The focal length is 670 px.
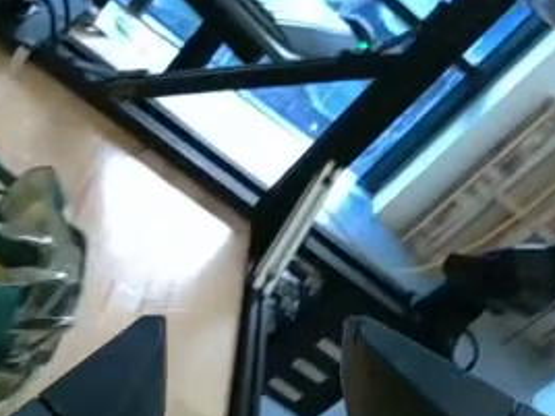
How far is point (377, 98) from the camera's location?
2.207ft

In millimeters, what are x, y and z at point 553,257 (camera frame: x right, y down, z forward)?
(284, 53, 740)

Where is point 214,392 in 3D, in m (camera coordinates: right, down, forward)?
(-0.050, 0.141, 0.507)

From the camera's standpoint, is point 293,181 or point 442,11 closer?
point 442,11

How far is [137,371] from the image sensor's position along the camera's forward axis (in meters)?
0.08

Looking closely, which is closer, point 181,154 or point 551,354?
point 181,154

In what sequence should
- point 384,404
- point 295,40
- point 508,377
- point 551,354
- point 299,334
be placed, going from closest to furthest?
1. point 384,404
2. point 299,334
3. point 295,40
4. point 508,377
5. point 551,354

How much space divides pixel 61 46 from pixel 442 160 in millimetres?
3025

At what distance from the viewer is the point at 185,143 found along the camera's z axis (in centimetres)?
73.4

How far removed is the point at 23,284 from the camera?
0.25 meters

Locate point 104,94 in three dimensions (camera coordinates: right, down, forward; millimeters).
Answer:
(-179, -117, 676)

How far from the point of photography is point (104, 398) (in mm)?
72

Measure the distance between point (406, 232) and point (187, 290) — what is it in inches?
126.50

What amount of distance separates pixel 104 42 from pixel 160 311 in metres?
0.40

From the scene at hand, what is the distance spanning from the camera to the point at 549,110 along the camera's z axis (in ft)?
10.85

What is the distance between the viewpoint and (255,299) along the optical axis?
64.1 cm

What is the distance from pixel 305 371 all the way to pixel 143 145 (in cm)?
34.1

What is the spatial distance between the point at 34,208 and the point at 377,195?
3.54 meters

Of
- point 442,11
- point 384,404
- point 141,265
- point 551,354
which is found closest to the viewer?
point 384,404

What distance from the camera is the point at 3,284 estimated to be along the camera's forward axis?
244 millimetres

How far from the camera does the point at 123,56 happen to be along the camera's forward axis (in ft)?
2.61

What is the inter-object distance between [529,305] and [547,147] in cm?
283.2

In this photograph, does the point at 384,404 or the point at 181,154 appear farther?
the point at 181,154
